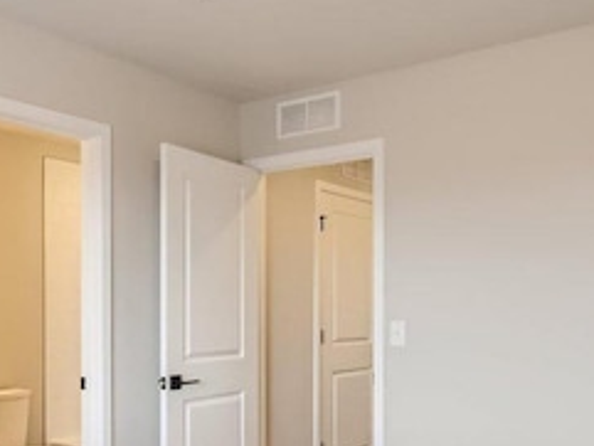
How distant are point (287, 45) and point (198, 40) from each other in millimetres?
376

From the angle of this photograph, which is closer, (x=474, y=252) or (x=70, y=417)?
(x=474, y=252)

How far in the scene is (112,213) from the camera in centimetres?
330

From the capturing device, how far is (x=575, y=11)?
9.74ft

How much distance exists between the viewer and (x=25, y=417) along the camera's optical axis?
13.9 feet

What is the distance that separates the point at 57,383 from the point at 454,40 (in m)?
3.13

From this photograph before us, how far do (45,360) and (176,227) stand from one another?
1823mm

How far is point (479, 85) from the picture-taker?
336 cm

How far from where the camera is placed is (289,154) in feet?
12.9

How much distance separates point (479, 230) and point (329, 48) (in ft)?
3.35

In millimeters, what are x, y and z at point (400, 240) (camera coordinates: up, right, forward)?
(-98, 479, 3477)

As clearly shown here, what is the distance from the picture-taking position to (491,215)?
3246 mm

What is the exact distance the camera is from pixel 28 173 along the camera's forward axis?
15.4 ft

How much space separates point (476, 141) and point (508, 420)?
1217mm

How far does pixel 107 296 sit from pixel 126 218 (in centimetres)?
38

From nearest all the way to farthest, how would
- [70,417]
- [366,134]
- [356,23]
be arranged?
1. [356,23]
2. [366,134]
3. [70,417]

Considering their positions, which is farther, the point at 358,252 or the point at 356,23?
the point at 358,252

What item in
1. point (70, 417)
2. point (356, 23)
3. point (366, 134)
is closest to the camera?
point (356, 23)

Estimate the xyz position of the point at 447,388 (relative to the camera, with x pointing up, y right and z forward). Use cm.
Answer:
(-75, 67, 325)

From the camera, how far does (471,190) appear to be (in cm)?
332

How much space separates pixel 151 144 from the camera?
3.55 meters

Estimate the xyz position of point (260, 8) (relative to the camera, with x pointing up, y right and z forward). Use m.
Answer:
(0.78, -0.14, 2.91)
